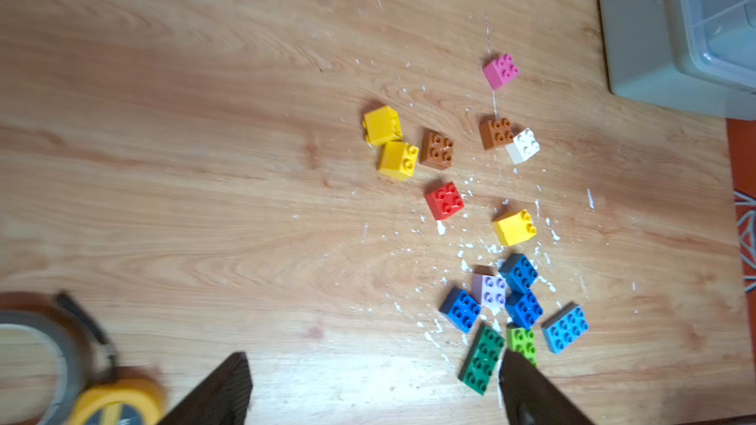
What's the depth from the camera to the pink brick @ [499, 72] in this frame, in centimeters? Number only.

37.7

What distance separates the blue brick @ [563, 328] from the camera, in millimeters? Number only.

367

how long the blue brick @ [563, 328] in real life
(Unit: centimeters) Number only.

6.4

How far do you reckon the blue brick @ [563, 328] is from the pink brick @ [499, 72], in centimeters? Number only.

31.7

